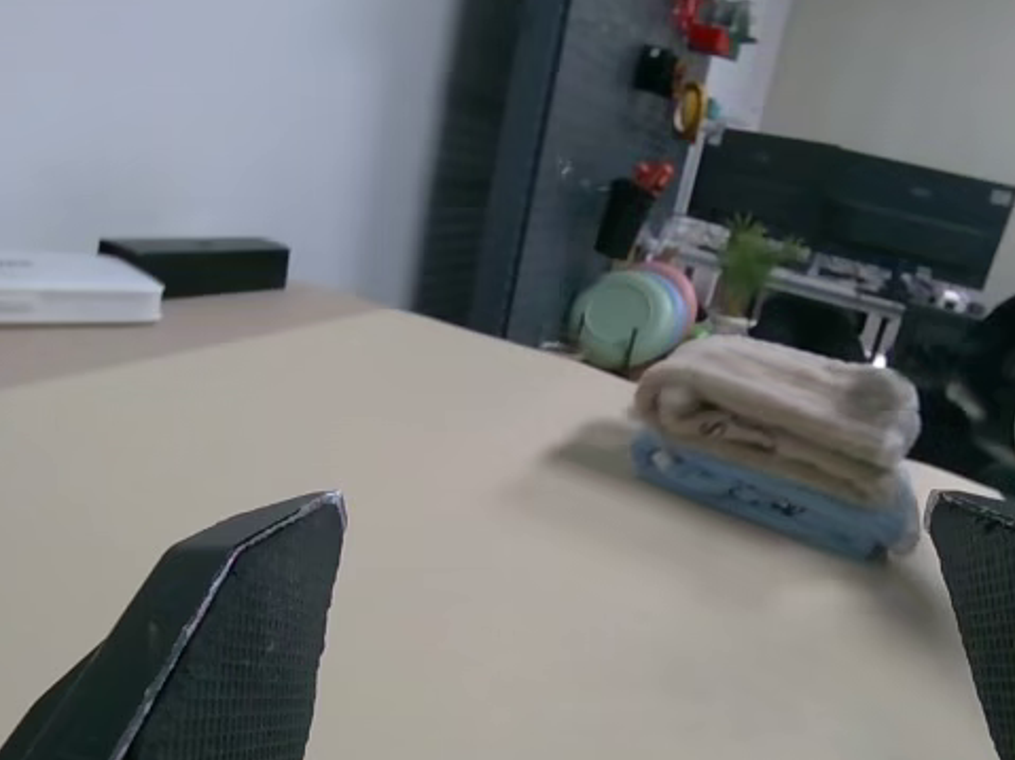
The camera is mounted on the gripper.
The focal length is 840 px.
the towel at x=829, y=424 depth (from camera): 17.9 in.
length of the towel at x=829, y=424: 5.8 in.
